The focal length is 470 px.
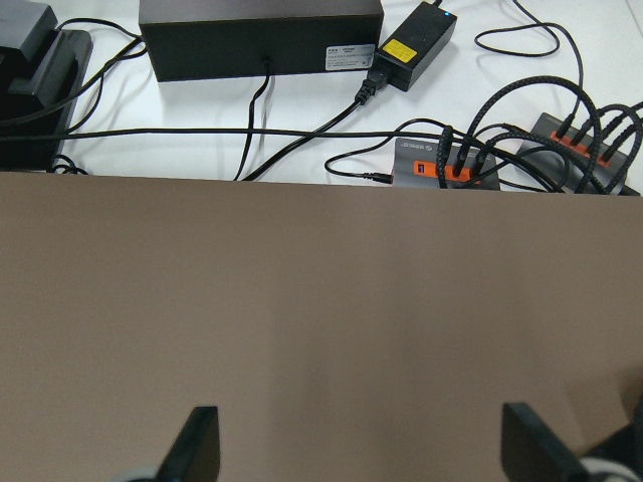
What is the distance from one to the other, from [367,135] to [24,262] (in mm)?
296

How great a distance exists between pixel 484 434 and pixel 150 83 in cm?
43.3

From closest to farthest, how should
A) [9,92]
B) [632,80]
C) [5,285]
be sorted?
[5,285] → [9,92] → [632,80]

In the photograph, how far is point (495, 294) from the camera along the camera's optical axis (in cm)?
31.3

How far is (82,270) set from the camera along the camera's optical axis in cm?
30.6

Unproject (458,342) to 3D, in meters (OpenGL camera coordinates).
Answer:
(0.086, -0.063, -0.295)

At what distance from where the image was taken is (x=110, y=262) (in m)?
0.310

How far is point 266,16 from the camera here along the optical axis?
1.405ft

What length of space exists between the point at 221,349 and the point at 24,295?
0.434 ft

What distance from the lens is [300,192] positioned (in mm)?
341

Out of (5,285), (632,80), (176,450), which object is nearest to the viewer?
(176,450)

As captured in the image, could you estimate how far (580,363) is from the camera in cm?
29.3

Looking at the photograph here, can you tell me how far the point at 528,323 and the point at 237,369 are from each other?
0.617 ft

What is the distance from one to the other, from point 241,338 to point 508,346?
16.8 centimetres

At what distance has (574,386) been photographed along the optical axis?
0.285 metres

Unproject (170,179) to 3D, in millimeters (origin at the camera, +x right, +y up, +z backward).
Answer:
(-110, 47, -341)

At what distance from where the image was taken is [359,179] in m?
0.425

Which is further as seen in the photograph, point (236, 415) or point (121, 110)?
point (121, 110)

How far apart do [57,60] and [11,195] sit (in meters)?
0.183

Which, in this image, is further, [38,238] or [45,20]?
[45,20]

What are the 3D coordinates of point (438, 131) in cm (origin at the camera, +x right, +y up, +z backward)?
(11.3, 10.9, -45.2)

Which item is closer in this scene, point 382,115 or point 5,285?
point 5,285

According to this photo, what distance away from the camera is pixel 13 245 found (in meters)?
0.313
